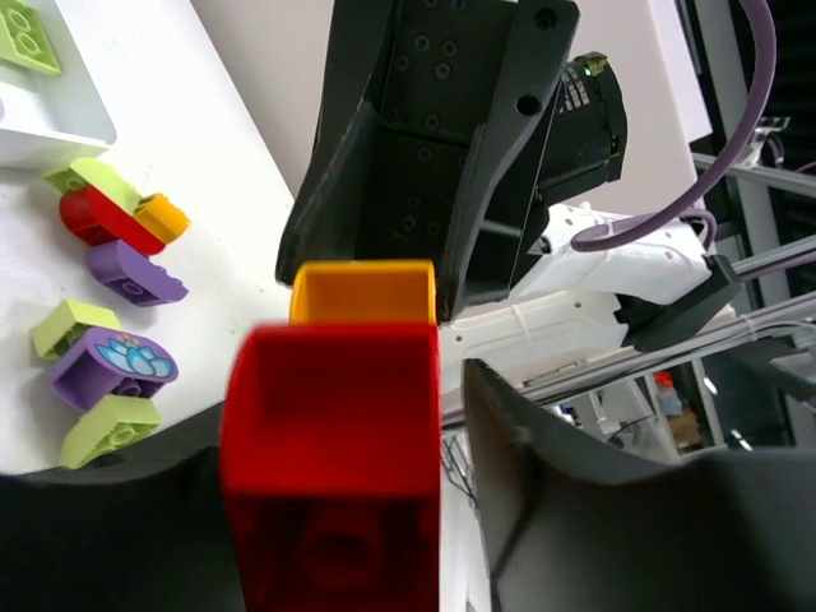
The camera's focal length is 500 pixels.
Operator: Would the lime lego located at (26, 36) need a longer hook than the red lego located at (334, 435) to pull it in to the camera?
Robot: yes
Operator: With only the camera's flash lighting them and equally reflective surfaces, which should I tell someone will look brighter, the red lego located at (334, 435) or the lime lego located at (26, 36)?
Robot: the red lego
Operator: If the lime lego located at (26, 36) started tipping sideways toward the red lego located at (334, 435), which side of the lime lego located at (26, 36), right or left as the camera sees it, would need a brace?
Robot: right
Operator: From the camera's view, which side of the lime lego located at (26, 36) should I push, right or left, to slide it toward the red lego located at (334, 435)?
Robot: left
